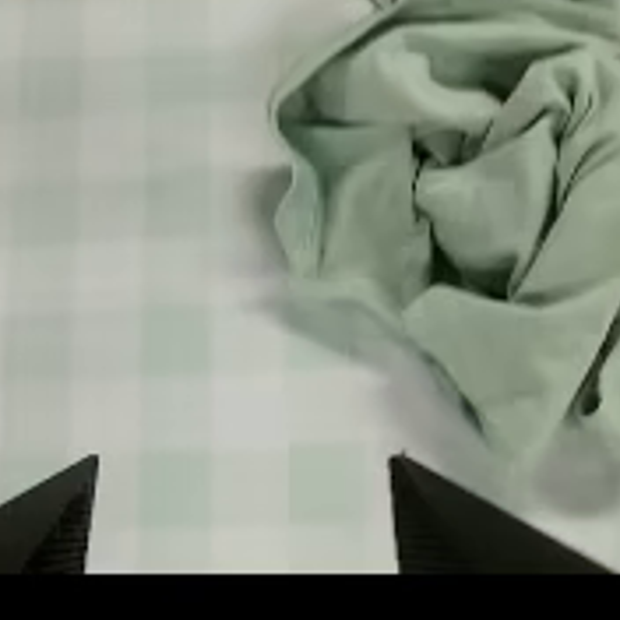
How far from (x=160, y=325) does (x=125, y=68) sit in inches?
6.64

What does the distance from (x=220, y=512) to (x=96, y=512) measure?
6.5 centimetres

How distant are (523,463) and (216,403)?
0.158 metres

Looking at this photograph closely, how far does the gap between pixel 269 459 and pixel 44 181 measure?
0.213m

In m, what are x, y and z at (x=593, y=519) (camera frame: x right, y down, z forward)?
(0.139, 0.103, 0.411)

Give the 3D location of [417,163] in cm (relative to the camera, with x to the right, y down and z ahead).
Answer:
(5.9, -8.1, 45.5)

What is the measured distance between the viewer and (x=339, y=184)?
462mm

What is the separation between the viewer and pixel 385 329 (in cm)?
44.0

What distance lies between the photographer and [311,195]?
17.78 inches

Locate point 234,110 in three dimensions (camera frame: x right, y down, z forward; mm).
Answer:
(-45, -119, 482)

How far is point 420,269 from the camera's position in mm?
443

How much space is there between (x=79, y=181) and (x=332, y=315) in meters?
0.171

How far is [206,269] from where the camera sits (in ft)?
1.477

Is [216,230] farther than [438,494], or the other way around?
[216,230]

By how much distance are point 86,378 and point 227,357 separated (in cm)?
7.8

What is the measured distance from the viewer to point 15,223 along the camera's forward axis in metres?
0.462

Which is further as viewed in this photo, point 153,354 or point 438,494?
point 153,354

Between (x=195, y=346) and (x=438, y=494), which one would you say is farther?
(x=195, y=346)

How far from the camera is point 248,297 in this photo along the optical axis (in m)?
0.445

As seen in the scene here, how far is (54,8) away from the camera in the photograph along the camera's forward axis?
0.506 metres

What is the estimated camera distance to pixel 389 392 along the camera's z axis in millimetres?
429
